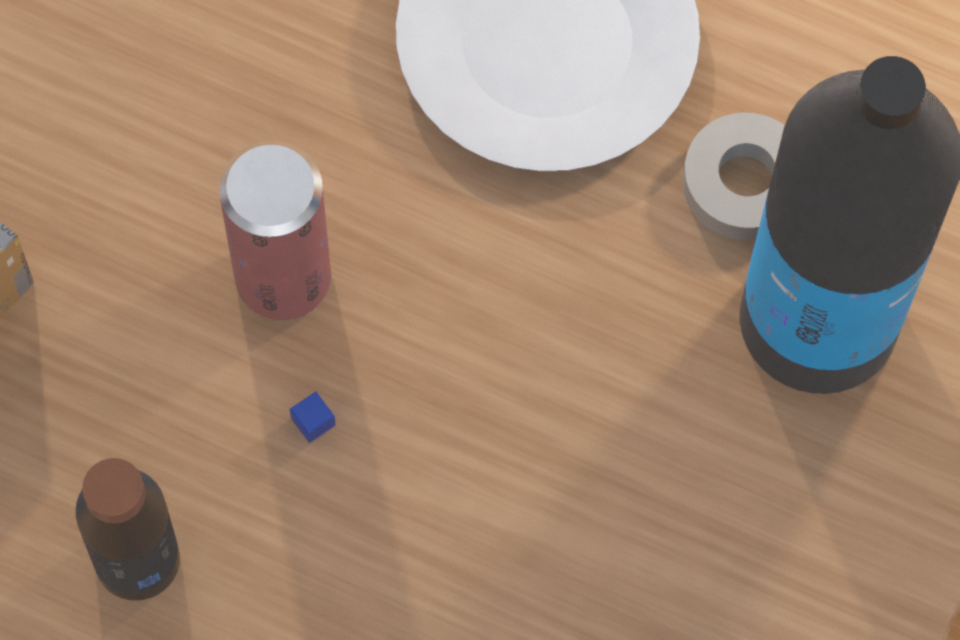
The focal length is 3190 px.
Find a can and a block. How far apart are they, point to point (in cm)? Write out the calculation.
Can: at (276, 229), depth ≈ 162.7 cm
Block: at (312, 417), depth ≈ 171.3 cm
Offset in the image plane ≈ 9.9 cm
Depth offset = 171.3 − 162.7 = 8.6 cm
Straight-line distance = √(offset in the image plane² + depth offset²) = √(9.9² + 8.6²) = 13.1 cm
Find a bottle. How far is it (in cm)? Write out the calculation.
Location: (127, 530)
Edges: (84, 542), (168, 515)
Apparent span = √((168 − 84)² + (542 − 515)²) = 88 px
True span ≈ 4.4 cm
Distance from the camera = focal length × true span / apparent span = 3190 × 4.4 / 88 = 159.5 cm
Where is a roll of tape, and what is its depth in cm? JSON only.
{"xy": [710, 158], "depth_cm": 176.5}
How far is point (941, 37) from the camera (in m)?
1.813
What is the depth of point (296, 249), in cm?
165.4
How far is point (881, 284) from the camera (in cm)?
158.4
